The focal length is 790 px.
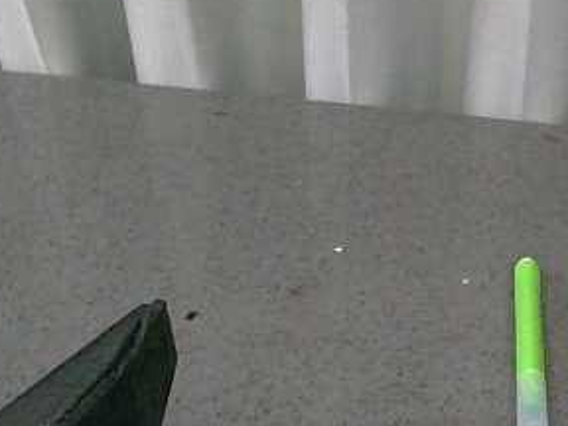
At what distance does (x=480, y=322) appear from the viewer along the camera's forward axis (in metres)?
0.46

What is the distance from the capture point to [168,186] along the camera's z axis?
60.2 centimetres

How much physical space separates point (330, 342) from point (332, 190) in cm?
15.9

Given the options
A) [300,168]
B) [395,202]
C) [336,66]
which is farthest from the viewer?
[336,66]

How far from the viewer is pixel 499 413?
404 mm

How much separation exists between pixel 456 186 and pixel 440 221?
0.166ft

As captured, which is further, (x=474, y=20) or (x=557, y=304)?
(x=474, y=20)

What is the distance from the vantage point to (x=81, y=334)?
1.560 ft

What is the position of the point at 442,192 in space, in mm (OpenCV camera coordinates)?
(118, -15, 576)

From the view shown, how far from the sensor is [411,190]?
1.905 feet

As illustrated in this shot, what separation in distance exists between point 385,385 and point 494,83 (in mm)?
321

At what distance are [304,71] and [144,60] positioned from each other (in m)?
0.14

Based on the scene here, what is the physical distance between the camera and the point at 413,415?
0.41 metres

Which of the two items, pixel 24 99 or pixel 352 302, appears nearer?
pixel 352 302

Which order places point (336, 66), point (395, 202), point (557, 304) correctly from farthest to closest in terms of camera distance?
point (336, 66), point (395, 202), point (557, 304)

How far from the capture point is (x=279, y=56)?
73.5 centimetres

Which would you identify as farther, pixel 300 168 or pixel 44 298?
pixel 300 168

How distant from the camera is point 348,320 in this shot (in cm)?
47.0

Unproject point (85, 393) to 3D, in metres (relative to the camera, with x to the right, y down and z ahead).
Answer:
(-0.019, 0.018, 0.084)

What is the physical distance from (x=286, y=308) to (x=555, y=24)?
318mm

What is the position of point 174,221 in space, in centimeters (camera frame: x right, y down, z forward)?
(-7.3, 0.5, 56.3)

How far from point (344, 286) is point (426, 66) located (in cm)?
28.7

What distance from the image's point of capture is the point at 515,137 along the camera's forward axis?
0.64 metres
